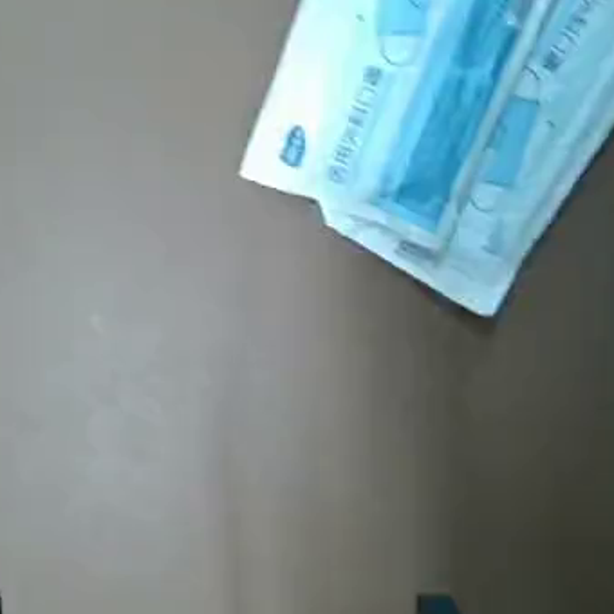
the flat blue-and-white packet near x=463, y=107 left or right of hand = Right
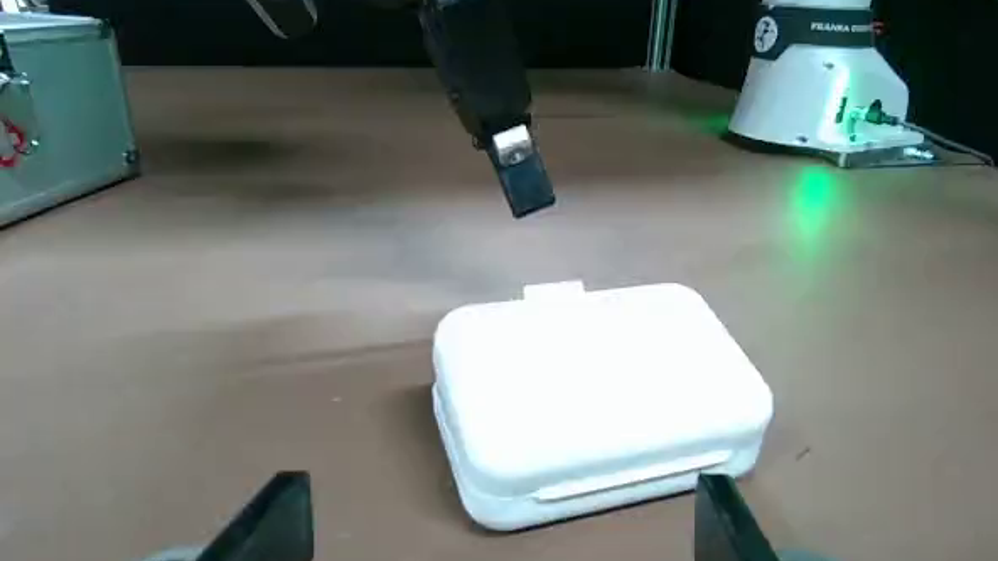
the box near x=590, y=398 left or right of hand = Right
